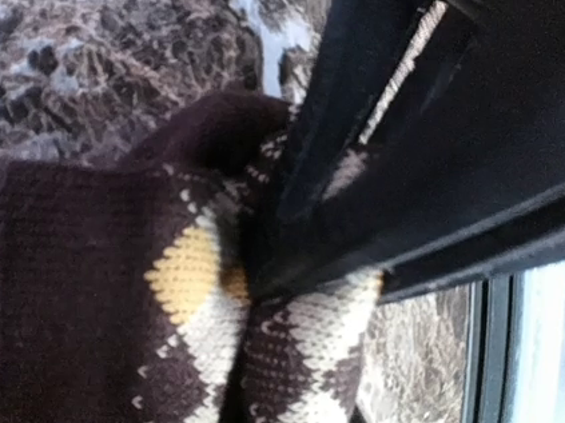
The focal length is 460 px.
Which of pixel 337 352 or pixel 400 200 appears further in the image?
pixel 337 352

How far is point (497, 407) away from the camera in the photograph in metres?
0.195

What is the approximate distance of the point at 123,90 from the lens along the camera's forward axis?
85mm

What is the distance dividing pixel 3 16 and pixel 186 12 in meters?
0.040

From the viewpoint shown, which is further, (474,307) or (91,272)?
(474,307)

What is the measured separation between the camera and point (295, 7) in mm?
113

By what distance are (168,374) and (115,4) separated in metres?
0.071

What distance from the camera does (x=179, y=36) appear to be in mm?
93

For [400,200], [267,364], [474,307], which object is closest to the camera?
[400,200]

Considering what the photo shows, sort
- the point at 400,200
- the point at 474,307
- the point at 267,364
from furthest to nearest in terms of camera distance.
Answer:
the point at 474,307 → the point at 267,364 → the point at 400,200

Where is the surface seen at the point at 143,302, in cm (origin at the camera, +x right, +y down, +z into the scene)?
(-2.2, 1.5, 7.0)

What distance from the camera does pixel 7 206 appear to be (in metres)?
0.065

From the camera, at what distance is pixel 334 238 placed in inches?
2.43

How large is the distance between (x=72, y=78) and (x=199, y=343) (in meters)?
0.054

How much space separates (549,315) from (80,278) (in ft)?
0.815

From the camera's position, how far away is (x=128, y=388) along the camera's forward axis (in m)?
0.070

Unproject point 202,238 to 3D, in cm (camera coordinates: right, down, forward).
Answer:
(-1.3, 0.4, 7.2)

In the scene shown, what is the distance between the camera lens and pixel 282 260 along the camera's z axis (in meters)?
0.071

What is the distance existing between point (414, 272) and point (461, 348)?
12.1 centimetres

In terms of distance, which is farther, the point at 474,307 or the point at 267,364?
the point at 474,307

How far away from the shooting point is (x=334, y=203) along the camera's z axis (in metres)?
0.062

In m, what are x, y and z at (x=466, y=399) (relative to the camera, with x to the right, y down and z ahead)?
(0.077, 0.081, 0.173)

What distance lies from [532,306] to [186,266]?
0.203 m
